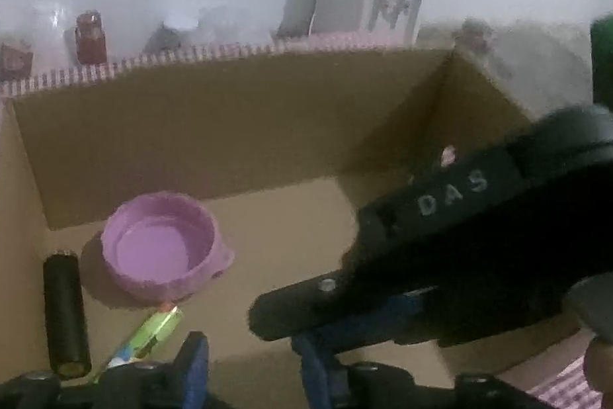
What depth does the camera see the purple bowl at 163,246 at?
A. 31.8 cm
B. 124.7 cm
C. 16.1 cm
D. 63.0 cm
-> A
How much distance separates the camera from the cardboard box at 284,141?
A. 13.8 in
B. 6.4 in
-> A
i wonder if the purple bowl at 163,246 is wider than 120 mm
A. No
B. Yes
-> A
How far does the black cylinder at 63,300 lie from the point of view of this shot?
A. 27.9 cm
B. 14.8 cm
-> A
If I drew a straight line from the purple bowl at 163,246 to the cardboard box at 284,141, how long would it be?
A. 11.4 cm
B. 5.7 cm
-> A
